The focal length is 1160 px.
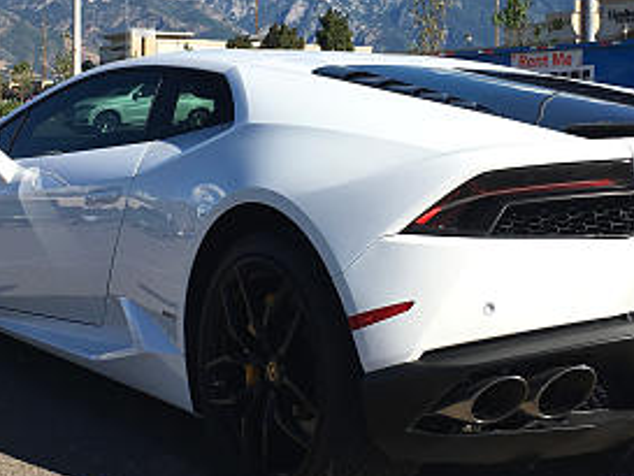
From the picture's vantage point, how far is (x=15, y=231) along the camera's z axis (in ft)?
15.6

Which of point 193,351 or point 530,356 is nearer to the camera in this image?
point 530,356

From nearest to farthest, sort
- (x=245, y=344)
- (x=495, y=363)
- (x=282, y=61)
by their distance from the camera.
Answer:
(x=495, y=363) < (x=245, y=344) < (x=282, y=61)

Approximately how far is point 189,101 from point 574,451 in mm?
1775

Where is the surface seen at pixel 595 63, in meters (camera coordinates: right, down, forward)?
(5.06, -3.17, 20.95)

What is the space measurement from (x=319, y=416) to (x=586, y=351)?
72 centimetres

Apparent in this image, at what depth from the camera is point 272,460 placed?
338 cm

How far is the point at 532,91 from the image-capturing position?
3928mm

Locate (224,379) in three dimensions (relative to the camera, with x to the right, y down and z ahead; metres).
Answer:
(-0.28, 0.42, 3.49)

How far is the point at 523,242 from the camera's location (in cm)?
289

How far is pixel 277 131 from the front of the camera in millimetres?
3437

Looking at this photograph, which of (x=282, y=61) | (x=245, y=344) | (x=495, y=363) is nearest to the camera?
(x=495, y=363)

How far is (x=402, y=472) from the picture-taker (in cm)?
320

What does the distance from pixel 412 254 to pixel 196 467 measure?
4.39 ft

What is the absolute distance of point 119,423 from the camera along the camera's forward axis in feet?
14.2

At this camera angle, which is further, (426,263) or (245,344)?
(245,344)

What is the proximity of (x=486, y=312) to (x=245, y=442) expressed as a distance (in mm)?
940

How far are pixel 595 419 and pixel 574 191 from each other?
57 centimetres

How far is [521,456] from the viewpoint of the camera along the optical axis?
9.90 ft

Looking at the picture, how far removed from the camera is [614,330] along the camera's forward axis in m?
2.92

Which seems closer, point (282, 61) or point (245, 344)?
point (245, 344)

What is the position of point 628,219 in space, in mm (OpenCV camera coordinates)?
(804, -50, 3024)

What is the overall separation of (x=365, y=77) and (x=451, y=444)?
1389 millimetres
